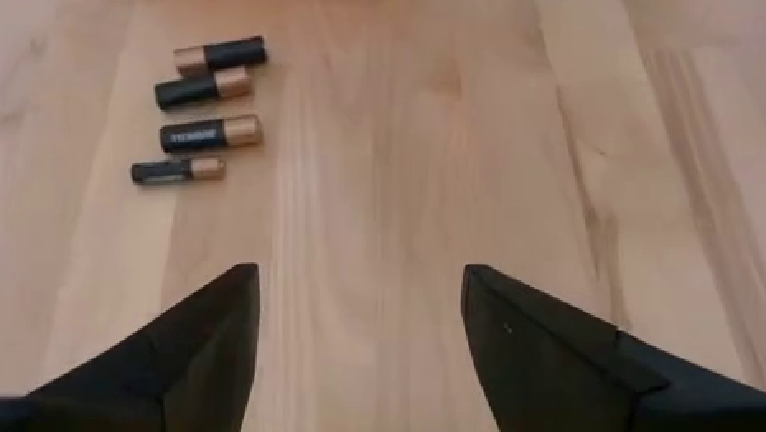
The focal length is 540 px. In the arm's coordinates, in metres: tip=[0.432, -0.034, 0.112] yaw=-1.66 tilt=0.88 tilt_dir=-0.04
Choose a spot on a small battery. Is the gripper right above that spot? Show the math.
Small battery: pixel (218, 132)
Spot straight below the gripper: (369, 393)
Error right in the picture ≈ -0.070 m
Error up in the picture ≈ 0.122 m
Picture right, in the arm's axes = (cos(yaw), sin(yaw)) = (cos(-1.66), sin(-1.66)) = (-0.089, -0.996)
Picture up, in the arm's axes = (-sin(yaw), cos(yaw)) = (0.996, -0.089)
Move = error right * picture right + error up * picture up = -0.070 * (-0.089, -0.996) + 0.122 * (0.996, -0.089) = (0.128, 0.059) m
New position = tip + move = (0.432, -0.034) + (0.128, 0.059) = (0.560, 0.025) m
Length of the move = sqrt(0.128^2 + 0.059^2) = 0.141 m
Lined up (within 0.02 m)? 0.141 >= 0.02, so no
